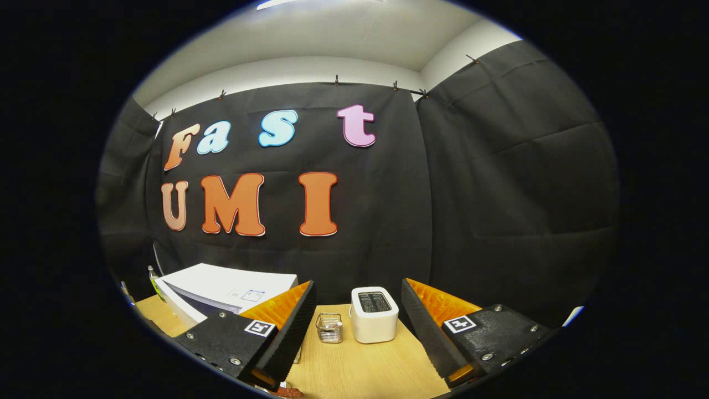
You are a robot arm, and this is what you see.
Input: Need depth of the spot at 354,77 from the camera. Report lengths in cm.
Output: Approx. 127.1 cm
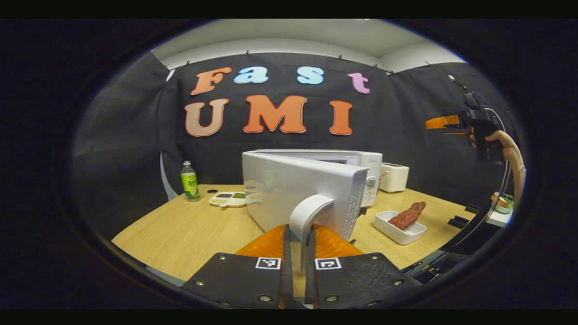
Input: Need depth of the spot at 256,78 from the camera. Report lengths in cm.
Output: Approx. 85.4 cm
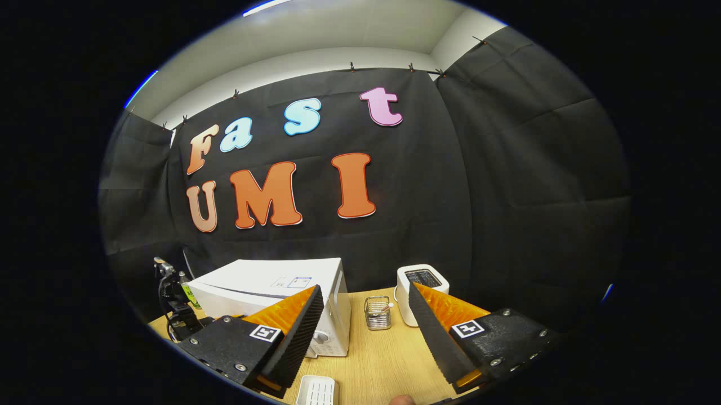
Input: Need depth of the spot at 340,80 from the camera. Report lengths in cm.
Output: Approx. 75.3 cm
